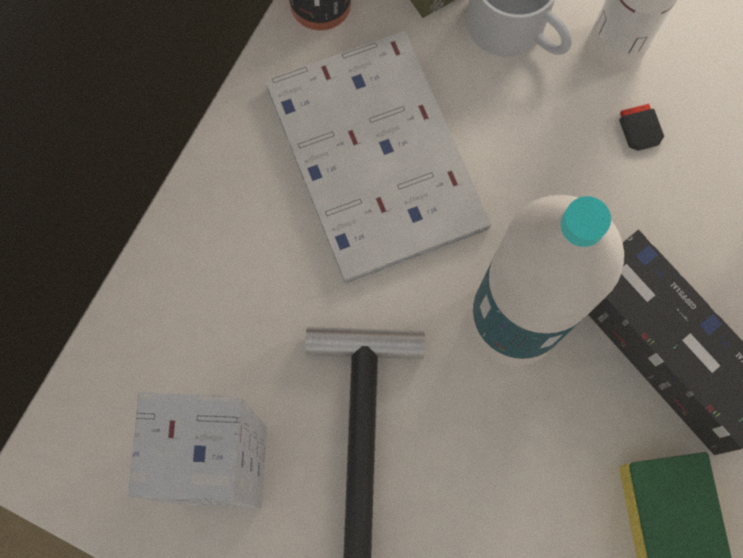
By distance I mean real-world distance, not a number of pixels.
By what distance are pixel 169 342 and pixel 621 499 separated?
44.5 cm

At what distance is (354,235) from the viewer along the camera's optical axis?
36.51 inches

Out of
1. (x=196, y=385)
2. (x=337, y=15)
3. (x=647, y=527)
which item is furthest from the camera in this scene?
(x=337, y=15)

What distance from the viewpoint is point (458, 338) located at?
92.0 centimetres

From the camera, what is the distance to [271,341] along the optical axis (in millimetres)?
916

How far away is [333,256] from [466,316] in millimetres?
142

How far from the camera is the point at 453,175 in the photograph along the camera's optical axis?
37.17 inches

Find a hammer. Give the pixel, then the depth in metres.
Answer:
(362, 414), 0.875 metres

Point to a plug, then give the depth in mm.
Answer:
[641,127], 965 mm

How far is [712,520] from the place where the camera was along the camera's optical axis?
0.840 metres

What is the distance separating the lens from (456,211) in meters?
0.935

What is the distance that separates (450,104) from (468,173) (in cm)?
8.3

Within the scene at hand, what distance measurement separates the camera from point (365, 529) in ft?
2.790

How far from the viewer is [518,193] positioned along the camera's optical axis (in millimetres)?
958

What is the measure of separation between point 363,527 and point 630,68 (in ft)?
1.750

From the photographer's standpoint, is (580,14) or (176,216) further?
(580,14)

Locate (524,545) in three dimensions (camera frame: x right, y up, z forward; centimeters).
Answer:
(13.8, -24.0, 87.2)

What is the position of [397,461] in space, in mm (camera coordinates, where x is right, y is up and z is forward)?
(24, -168, 889)

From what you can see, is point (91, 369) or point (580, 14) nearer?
point (91, 369)
